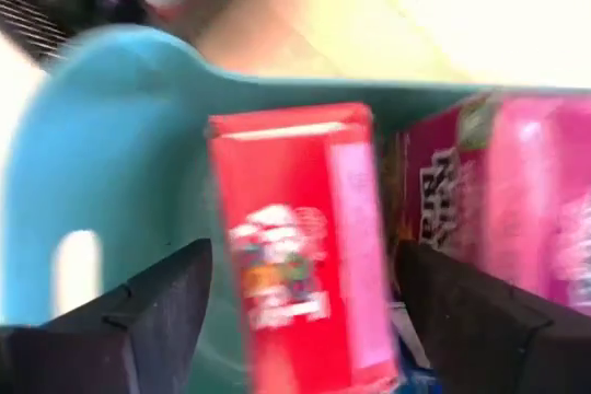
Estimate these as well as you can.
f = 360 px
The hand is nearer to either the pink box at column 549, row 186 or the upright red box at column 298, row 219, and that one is the upright red box.
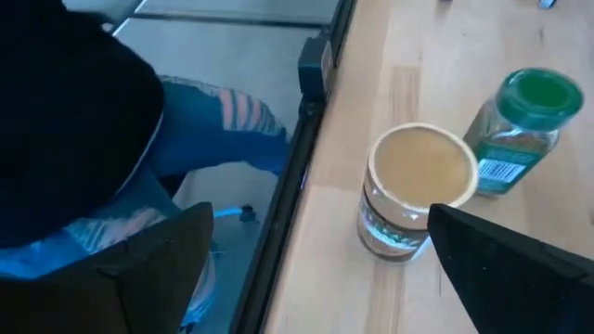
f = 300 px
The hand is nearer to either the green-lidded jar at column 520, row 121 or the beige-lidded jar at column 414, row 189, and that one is the beige-lidded jar.
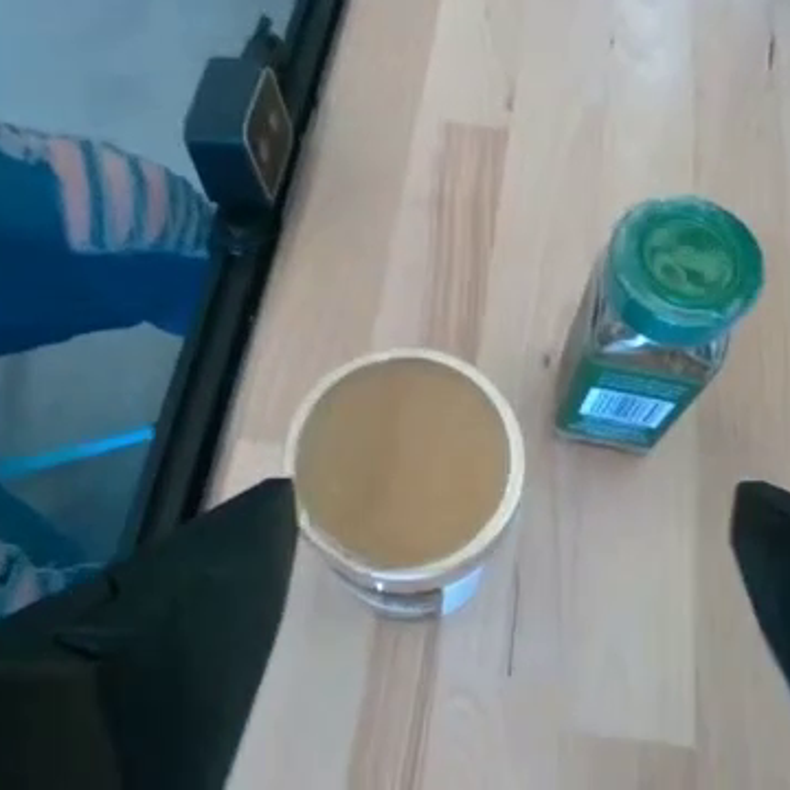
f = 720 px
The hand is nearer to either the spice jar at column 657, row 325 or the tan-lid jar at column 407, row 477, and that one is the tan-lid jar.
